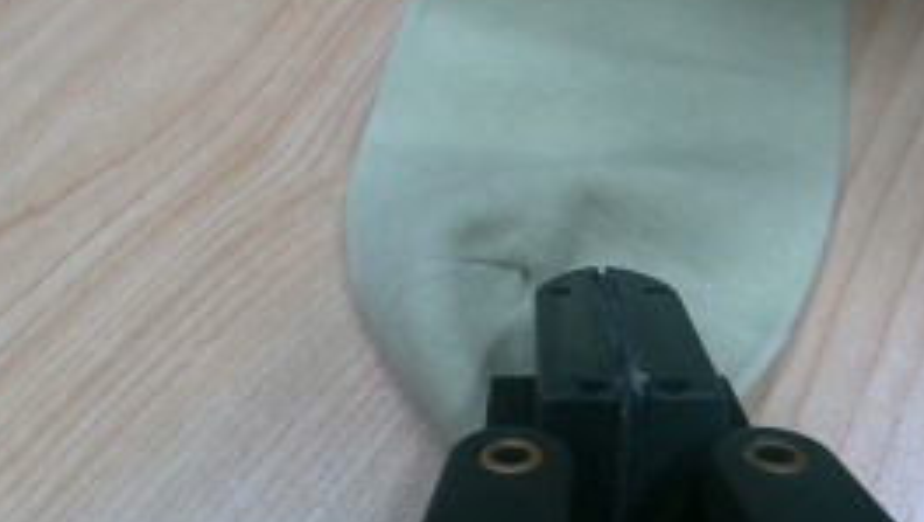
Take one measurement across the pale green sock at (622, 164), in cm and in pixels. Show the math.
Actual size ≈ 7.9 cm
Edge pixels: (357, 155), (839, 173)
Size in the image = √((839 − 357)² + (173 − 155)²) = 482 px
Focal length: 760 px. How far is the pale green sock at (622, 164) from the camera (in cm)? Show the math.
Depth = focal length × actual size ÷ size in the image = 760 × 7.9 ÷ 482 = 12.5 cm
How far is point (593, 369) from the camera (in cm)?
8.0
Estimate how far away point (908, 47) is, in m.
0.139
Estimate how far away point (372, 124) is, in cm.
13.3
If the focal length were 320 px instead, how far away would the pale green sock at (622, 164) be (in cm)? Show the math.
Depth = focal length × actual size ÷ size in the image = 320 × 7.9 ÷ 482 = 5.2 cm
